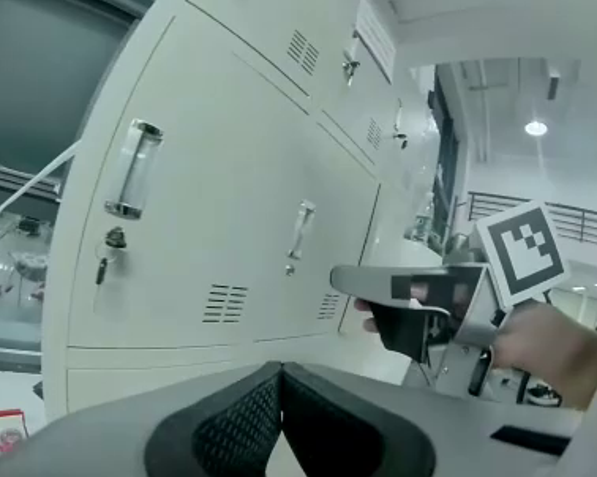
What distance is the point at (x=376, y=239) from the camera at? 68.8 cm
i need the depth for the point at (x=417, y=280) 17.8 cm
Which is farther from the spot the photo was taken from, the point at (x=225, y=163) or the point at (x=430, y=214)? The point at (x=430, y=214)
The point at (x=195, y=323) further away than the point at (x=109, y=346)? Yes
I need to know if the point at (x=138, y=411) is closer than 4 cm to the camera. No
